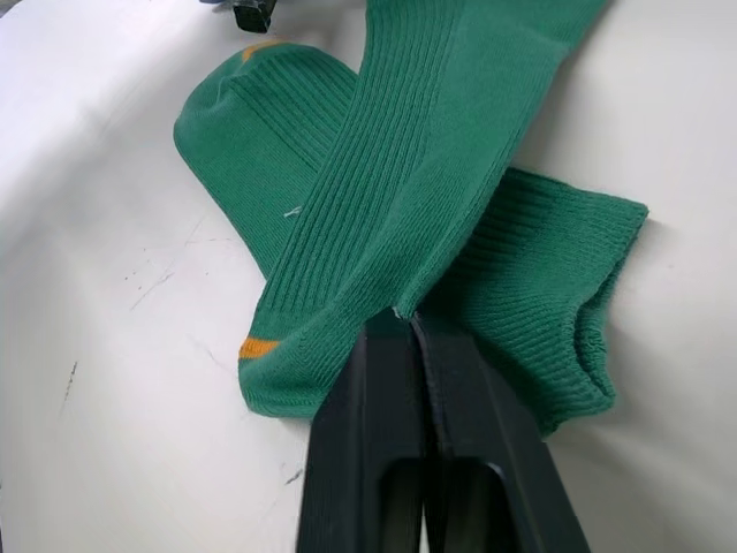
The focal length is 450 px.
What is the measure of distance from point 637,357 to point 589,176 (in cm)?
4.9

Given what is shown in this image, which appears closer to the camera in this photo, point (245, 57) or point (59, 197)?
point (245, 57)

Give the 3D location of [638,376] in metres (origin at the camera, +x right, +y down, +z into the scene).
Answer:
(0.057, 0.021, 0.093)

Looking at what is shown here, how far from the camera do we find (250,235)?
163 mm

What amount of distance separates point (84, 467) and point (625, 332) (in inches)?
6.52

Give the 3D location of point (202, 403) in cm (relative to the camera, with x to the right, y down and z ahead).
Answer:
(-5.1, 3.9, 13.8)

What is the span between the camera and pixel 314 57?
0.186 metres

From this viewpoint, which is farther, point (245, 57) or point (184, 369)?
point (245, 57)

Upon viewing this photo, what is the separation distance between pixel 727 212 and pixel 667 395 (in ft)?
0.150

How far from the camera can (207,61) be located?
0.792ft

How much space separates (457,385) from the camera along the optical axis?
2.64 inches

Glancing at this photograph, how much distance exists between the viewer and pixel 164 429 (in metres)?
0.140

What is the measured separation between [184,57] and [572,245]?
246 millimetres

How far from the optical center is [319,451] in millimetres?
62

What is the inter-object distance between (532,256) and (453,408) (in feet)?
0.188

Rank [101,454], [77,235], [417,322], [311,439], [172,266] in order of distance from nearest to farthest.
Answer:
1. [311,439]
2. [417,322]
3. [101,454]
4. [172,266]
5. [77,235]

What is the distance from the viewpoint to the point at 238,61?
0.626 ft

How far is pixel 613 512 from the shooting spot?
0.086m

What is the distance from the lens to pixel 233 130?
0.183m

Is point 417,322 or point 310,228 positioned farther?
point 310,228

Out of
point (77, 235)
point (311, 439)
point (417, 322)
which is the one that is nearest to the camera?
point (311, 439)

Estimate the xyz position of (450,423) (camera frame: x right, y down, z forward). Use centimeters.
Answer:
(1.1, 2.0, 6.2)

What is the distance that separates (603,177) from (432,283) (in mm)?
56
